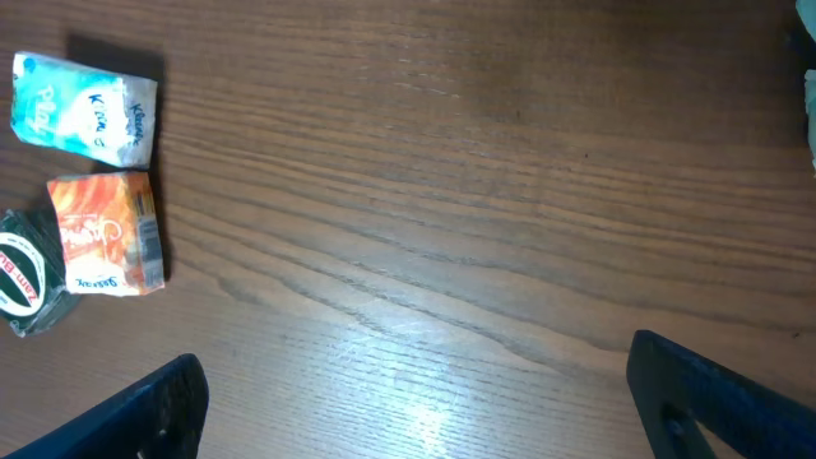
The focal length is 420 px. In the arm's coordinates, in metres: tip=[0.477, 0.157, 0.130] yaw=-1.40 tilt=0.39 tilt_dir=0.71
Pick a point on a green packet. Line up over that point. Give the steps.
Green packet: at (38, 301)
Where the gripper would land: (456, 267)
Offset right in the picture: about -0.264 m
Offset up in the picture: about -0.030 m
Picture right, in the arm's axes = (cos(yaw), sin(yaw)) = (cos(-1.40), sin(-1.40)) = (0.170, -0.985)
Picture up, in the arm's axes = (-sin(yaw), cos(yaw)) = (0.985, 0.170)
Move = offset right * picture right + offset up * picture up = -0.264 * (0.170, -0.985) + (-0.030) * (0.985, 0.170) = (-0.074, 0.255) m
New position = tip + move = (0.477, 0.157) + (-0.074, 0.255) = (0.403, 0.412) m
Length of the move = sqrt((-0.074)^2 + 0.255^2) = 0.266 m
Lined up already (within 0.02 m)? 0.266 >= 0.02, so no
